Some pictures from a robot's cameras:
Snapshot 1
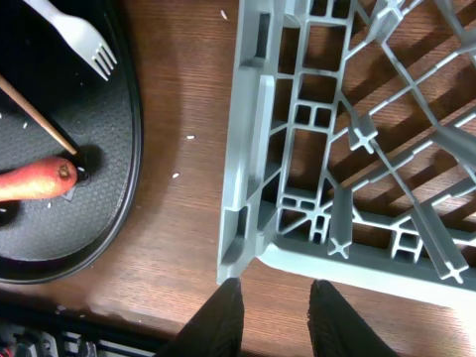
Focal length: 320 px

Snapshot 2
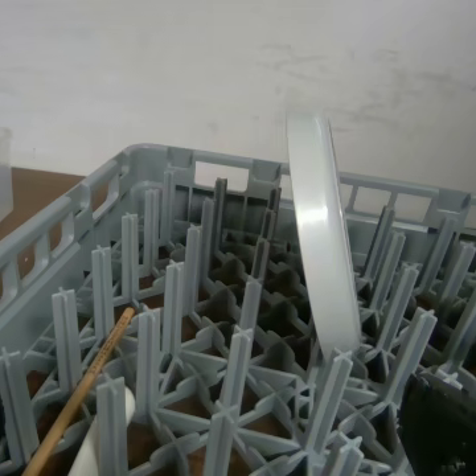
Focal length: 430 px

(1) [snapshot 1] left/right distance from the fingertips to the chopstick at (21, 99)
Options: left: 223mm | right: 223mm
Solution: left: 223mm
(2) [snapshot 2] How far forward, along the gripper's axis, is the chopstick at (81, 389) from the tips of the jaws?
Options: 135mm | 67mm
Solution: 135mm
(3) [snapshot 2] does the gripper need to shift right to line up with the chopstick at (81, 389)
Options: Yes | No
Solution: No
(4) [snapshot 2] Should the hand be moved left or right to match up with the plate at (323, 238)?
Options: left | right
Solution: right
